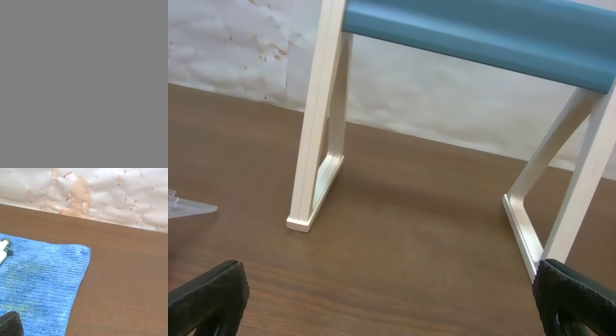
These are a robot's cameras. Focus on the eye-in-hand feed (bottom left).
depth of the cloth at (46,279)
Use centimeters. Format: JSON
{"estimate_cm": 36.5}
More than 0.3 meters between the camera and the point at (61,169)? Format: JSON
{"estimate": true}
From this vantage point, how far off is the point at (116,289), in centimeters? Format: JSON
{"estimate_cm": 36.4}
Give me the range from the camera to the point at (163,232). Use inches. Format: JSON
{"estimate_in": 23.4}
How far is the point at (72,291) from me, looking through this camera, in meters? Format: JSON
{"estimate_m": 0.347}
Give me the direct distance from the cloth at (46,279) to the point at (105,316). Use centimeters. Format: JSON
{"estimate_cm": 12.1}
